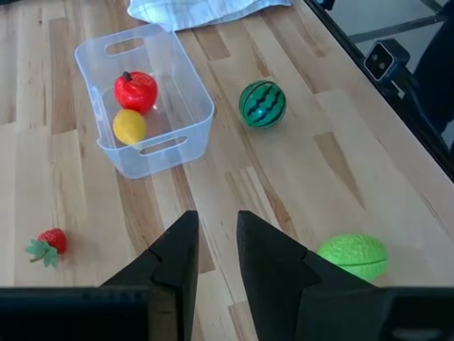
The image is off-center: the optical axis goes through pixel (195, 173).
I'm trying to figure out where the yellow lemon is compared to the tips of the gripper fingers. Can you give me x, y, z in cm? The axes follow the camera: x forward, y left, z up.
(28.0, 9.4, 8.4)
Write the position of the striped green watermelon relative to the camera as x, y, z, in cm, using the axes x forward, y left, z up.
(39.4, -8.8, 9.8)
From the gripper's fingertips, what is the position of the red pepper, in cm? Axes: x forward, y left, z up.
(29.7, 9.1, 12.6)
